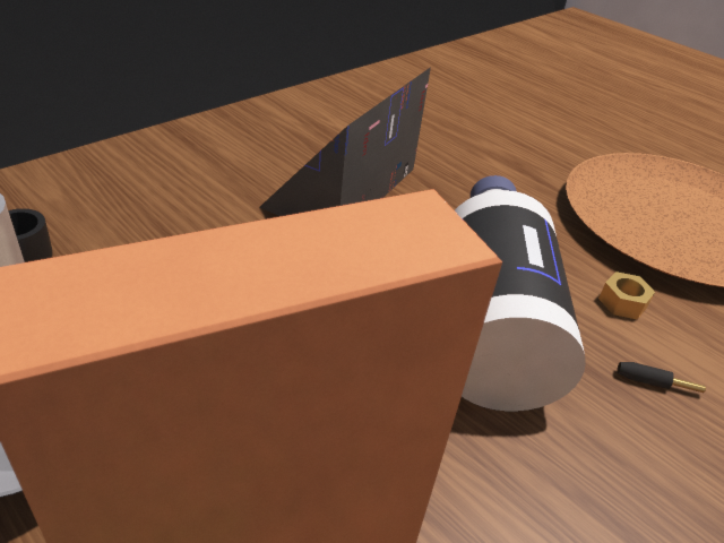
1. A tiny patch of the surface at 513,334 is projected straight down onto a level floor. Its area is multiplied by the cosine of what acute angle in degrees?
90°.
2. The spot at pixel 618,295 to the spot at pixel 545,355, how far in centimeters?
11 centimeters.
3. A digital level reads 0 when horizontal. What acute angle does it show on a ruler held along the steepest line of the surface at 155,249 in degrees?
0°.
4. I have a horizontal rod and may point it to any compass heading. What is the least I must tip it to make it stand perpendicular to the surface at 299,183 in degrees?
0°.
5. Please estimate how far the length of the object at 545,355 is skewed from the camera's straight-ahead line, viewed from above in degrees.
1°.
